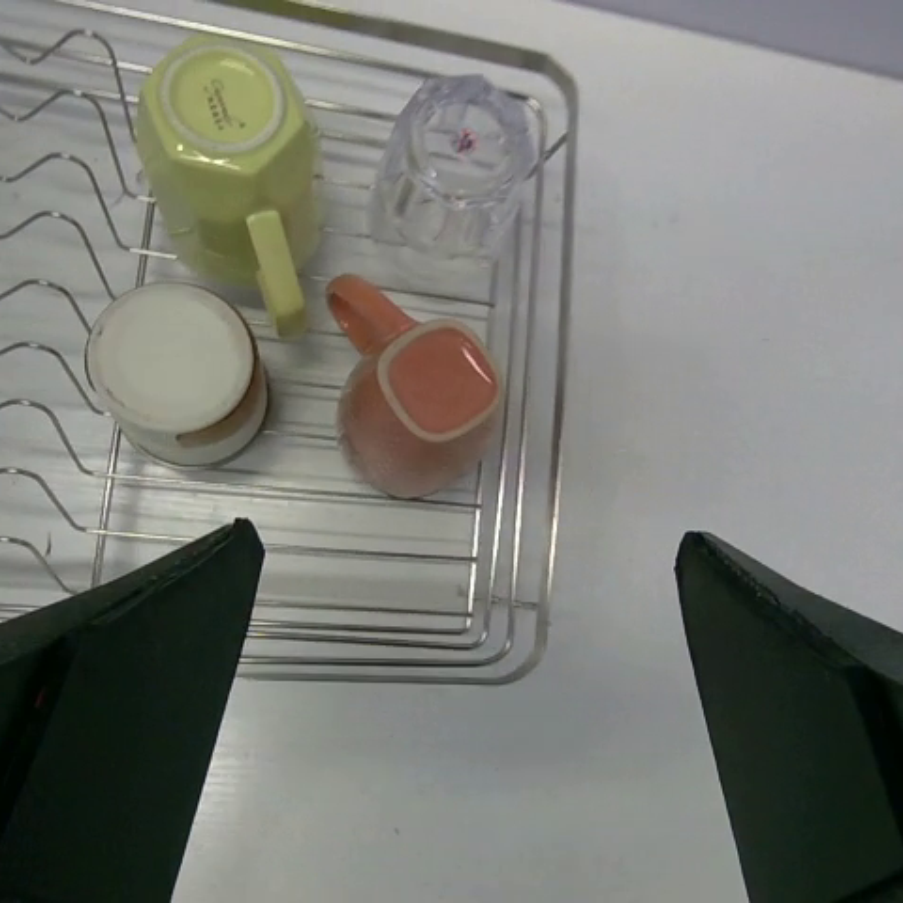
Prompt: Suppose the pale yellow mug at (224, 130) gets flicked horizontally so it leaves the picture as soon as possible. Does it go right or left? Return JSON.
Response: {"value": "left"}

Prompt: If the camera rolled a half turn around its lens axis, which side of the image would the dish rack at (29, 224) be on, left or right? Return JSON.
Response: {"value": "right"}

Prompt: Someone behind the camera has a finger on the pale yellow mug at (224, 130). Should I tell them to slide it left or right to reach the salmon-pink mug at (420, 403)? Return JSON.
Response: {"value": "right"}

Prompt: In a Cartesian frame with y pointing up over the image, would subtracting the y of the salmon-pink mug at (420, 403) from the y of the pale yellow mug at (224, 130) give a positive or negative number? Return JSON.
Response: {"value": "positive"}

